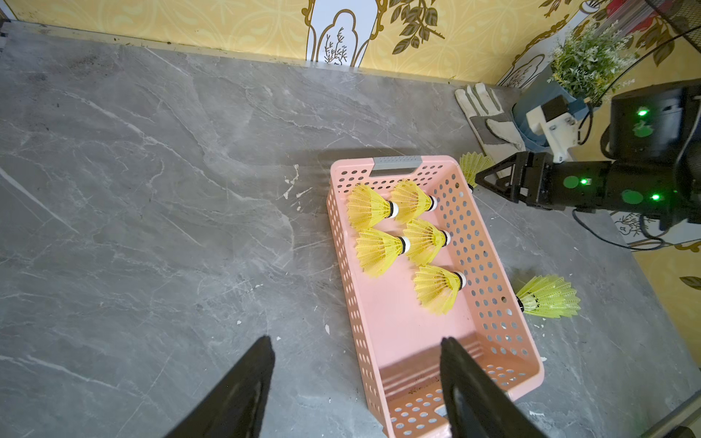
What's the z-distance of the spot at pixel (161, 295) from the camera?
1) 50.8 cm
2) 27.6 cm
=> 2
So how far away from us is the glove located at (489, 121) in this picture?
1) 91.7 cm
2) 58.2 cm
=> 2
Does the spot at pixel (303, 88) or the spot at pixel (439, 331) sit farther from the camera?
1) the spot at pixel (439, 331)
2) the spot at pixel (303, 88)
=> 2
